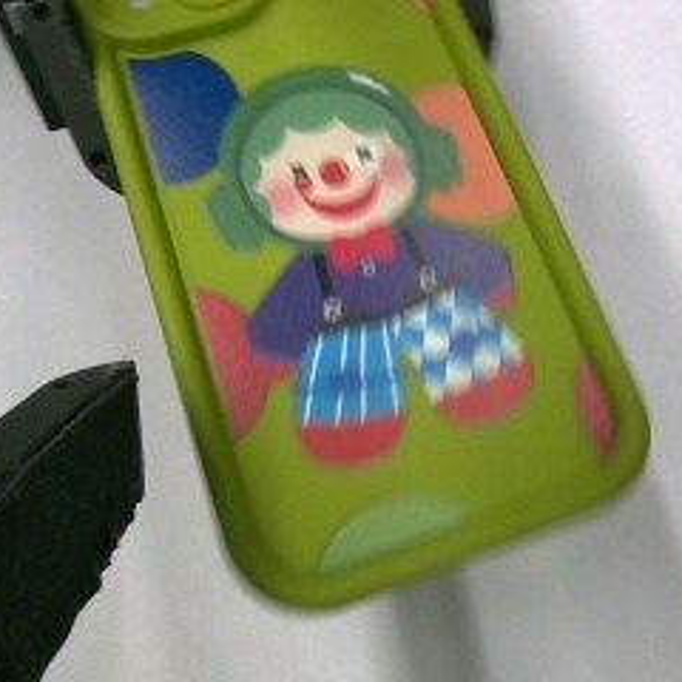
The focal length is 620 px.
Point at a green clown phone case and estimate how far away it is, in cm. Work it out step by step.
Pixel: (413, 404)
Endpoints: (159, 317), (546, 202)
Apparent span = sqrt((546 - 159)**2 + (317 - 202)**2) = 404 px
Actual span ~ 7.3 cm
Depth = focal length * actual span / apparent span = 620 * 7.3 / 404 = 11.2 cm
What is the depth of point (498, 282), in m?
0.111
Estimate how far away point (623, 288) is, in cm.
19.6
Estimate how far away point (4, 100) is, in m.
0.230
